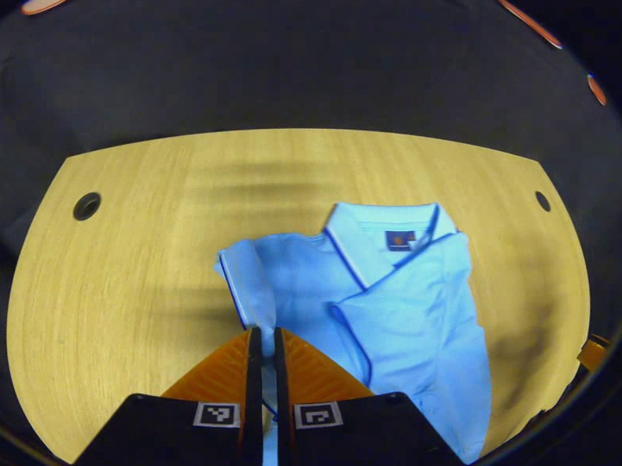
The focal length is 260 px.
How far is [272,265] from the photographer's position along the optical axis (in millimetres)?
250

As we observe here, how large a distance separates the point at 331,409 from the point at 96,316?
0.29 m

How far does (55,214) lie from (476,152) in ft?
2.53

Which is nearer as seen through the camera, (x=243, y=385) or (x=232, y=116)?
(x=243, y=385)

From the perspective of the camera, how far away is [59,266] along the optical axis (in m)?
0.22

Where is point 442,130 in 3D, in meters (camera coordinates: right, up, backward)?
(0.242, 0.201, -0.371)

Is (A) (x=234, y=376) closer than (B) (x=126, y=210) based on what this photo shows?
Yes

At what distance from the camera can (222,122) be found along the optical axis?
336mm

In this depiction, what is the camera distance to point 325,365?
103 millimetres

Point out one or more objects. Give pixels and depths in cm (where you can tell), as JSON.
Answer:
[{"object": "light blue polo shirt", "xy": [394, 313]}, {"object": "wooden table", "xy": [118, 298], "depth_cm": 21.5}]

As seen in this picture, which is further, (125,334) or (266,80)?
(266,80)

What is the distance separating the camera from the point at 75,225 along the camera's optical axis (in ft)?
0.84

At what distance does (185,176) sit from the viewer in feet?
1.02

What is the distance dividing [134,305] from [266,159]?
0.27m

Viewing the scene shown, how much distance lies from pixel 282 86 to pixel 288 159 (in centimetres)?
12.0

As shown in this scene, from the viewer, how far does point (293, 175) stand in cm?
32.1

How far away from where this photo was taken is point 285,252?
0.26 metres

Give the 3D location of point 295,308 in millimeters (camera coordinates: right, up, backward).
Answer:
(-13, -81, -228)
